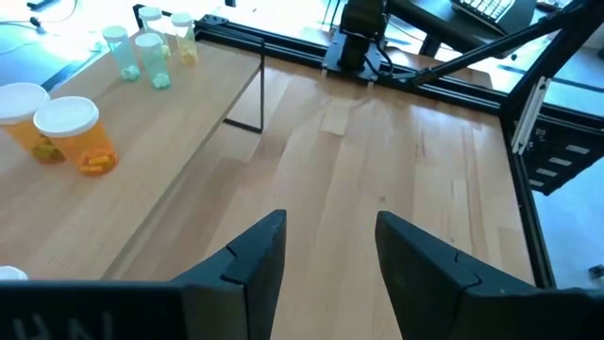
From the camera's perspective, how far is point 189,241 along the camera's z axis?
0.429 m

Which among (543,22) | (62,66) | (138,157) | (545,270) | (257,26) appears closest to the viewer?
(138,157)

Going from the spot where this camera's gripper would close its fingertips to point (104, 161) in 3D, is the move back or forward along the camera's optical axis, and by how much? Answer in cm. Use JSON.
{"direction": "forward", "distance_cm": 18.9}

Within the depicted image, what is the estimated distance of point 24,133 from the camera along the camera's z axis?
262 millimetres

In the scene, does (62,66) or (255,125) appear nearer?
(255,125)

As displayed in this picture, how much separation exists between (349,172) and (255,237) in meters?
0.466

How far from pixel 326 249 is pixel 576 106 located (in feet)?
2.417

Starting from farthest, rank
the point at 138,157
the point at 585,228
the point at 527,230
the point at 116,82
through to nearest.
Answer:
the point at 585,228, the point at 527,230, the point at 116,82, the point at 138,157

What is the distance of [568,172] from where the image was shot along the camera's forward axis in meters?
0.752

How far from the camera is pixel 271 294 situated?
77 millimetres

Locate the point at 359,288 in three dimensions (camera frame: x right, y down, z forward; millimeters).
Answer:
(75, 157, 414)

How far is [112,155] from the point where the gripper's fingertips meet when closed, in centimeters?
28.8

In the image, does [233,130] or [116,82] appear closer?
[116,82]

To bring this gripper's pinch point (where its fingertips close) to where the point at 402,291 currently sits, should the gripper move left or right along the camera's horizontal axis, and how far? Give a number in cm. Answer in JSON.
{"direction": "right", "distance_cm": 1.7}

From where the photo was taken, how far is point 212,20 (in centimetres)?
73.6

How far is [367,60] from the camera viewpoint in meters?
0.667

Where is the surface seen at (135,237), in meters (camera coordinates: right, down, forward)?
(-0.155, 0.059, 0.278)

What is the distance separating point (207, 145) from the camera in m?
0.537

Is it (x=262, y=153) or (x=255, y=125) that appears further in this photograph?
(x=255, y=125)

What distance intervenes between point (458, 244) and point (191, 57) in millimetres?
486

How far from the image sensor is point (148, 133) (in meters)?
0.351

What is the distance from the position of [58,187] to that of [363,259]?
0.374 meters

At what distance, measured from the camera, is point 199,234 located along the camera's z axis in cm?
43.6

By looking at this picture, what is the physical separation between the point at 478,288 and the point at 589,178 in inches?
98.16

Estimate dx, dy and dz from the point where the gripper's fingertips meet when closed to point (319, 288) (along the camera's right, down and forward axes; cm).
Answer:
(1.0, 13.5, 29.9)

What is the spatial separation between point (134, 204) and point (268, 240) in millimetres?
267

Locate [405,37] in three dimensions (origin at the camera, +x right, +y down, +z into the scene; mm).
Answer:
(287, -385, 861)
